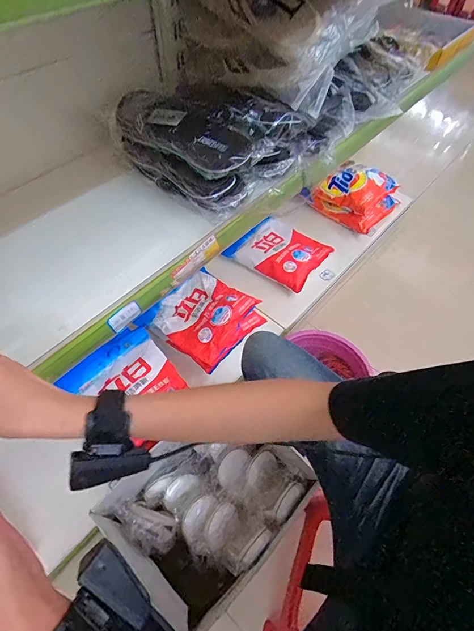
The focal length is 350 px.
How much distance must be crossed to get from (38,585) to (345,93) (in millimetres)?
790

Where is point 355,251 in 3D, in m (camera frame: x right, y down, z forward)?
(0.408, -0.220, 1.195)

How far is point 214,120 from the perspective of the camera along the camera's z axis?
1.812 feet

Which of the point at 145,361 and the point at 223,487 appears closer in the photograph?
the point at 223,487

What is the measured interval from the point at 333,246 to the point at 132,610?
1107mm

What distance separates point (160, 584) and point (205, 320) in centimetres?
57.4

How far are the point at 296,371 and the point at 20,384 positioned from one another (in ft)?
1.357

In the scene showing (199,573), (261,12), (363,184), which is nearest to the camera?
(261,12)

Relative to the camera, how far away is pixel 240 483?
758mm

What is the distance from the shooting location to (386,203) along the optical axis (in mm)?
1232

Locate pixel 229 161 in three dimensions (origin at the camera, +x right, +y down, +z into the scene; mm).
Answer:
(-11, -228, 512)

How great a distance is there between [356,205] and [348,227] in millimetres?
79

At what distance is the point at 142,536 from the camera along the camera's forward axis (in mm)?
668

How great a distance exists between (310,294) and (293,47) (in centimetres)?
69.7

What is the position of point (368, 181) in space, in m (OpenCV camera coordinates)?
(0.454, -0.461, 1.192)

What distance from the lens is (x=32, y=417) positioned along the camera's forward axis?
0.281m

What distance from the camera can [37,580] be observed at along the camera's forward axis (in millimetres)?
270

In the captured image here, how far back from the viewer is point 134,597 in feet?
0.946

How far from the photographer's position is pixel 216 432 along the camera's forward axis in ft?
1.067

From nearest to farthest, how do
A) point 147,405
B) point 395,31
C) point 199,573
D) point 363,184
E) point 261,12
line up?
point 147,405 < point 261,12 < point 199,573 < point 395,31 < point 363,184

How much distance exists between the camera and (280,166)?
0.598m

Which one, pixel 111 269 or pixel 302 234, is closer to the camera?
pixel 111 269

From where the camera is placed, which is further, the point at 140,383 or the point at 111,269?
the point at 140,383
